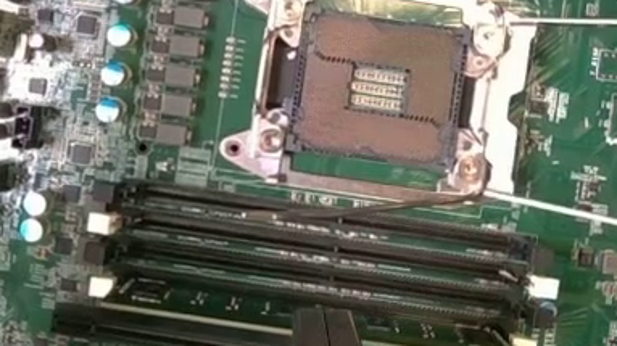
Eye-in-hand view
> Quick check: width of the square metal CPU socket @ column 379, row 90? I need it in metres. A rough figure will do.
About 0.06 metres across.
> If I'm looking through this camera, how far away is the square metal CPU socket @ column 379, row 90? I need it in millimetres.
Somewhere near 227 millimetres.
